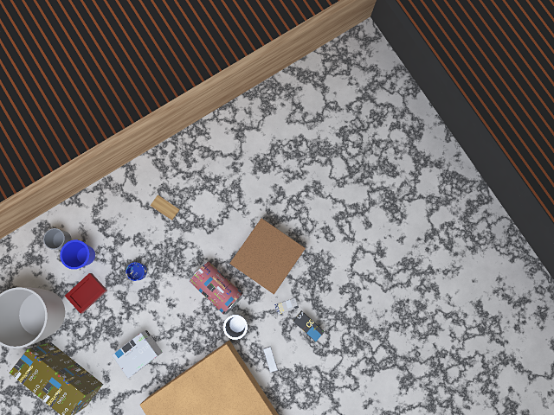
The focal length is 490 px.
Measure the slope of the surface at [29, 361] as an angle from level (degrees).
0°
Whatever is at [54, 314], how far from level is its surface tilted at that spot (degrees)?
87°
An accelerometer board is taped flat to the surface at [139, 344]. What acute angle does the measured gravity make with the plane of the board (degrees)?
90°
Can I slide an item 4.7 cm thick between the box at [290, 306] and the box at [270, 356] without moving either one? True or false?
true
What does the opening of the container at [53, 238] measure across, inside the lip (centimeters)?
4.7 cm
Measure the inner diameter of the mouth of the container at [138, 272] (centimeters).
4.0 cm
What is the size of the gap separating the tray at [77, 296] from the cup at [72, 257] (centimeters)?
1.9 cm
